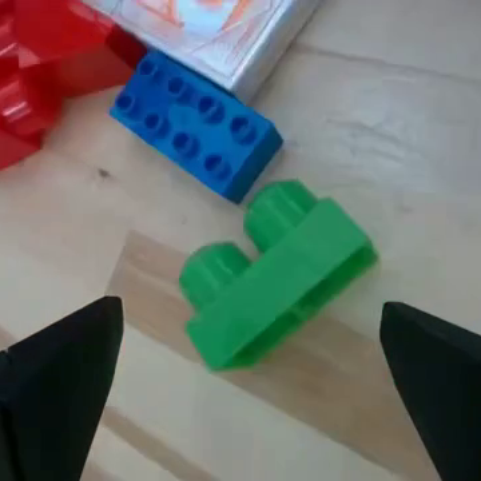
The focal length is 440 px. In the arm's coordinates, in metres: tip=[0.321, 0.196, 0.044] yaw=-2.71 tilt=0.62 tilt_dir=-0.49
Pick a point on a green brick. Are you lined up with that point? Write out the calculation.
Green brick: pixel (278, 274)
Going straight down, the gripper lands at: (279, 313)
Gap right in the image ≈ -0.001 m
Gap up in the image ≈ 0.012 m
Image right, in the arm's axes = (cos(yaw), sin(yaw)) = (cos(-2.71), sin(-2.71)) = (-0.908, -0.418)
Image up, in the arm's axes = (-sin(yaw), cos(yaw)) = (0.418, -0.908)
Move = gap right × image right + gap up × image up = -0.001 × (-0.908, -0.418) + 0.012 × (0.418, -0.908) = (0.006, -0.010) m
Goal = tip + move = (0.321, 0.196) + (0.006, -0.010) = (0.327, 0.186) m
Length of the move = √(0.006² + (-0.010)²) = 0.012 m
Lined up (within 0.02 m)? 0.012 < 0.02, so yes
